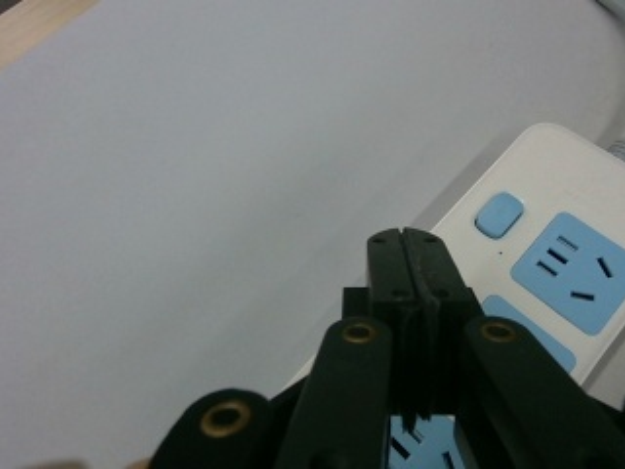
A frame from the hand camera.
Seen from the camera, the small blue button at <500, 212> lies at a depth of 0.161 m.
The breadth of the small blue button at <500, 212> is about 0.012 m.
